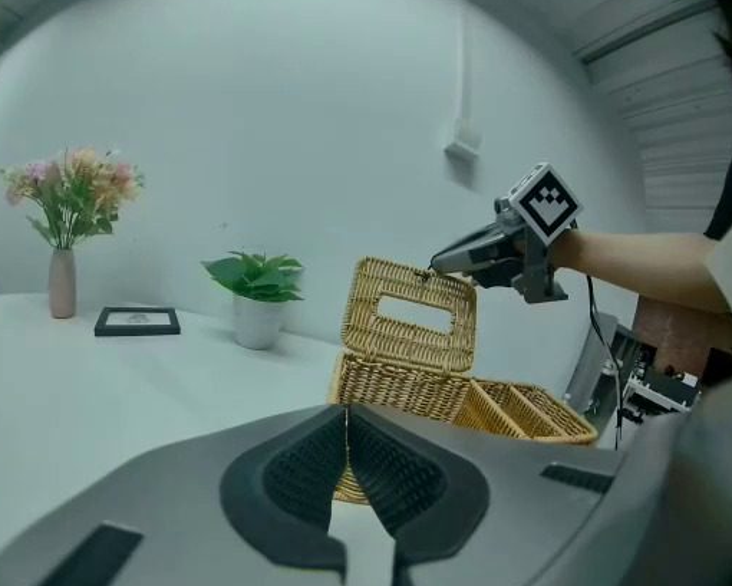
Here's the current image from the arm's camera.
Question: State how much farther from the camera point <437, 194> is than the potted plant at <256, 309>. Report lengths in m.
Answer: 0.205 m

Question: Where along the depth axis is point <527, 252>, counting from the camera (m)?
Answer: 0.225 m

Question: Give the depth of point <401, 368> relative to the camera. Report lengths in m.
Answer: 0.269 m

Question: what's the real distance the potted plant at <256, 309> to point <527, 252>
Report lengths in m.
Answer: 0.412 m

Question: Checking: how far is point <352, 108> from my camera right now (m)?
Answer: 0.469 m

